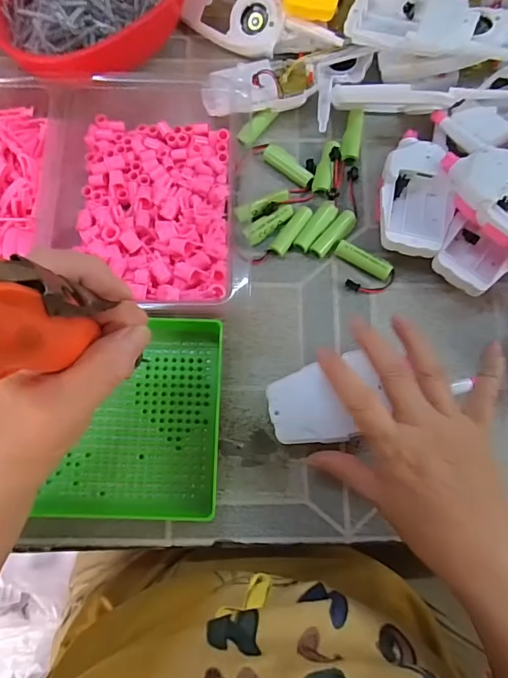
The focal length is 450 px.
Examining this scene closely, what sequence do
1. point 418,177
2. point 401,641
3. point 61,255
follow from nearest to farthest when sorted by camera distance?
1. point 61,255
2. point 401,641
3. point 418,177

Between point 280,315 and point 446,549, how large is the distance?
211 millimetres

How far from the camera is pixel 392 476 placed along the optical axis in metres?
0.29

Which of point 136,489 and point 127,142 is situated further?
point 127,142

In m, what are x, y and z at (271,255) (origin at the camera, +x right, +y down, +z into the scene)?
(0.015, -0.074, 0.401)

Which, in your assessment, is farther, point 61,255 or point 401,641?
point 401,641

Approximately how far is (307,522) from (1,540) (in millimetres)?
212

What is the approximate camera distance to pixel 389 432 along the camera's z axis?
28.6 cm

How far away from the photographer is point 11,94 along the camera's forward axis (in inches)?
17.63

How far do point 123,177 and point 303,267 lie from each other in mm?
179

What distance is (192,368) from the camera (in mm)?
370

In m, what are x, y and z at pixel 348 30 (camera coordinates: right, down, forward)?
(0.087, -0.284, 0.414)

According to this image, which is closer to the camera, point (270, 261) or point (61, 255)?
point (61, 255)

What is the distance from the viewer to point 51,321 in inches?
6.99

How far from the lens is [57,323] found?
18.4 centimetres

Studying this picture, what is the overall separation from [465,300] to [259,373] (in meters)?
0.19

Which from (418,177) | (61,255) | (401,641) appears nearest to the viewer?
(61,255)

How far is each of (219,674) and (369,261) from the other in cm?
30.9

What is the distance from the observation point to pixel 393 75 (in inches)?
16.66

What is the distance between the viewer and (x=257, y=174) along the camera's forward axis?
0.42 metres

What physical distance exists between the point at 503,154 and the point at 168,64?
31.9cm

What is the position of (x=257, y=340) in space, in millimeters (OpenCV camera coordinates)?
(3, 1, 387)

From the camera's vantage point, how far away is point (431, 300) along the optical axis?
1.302 feet
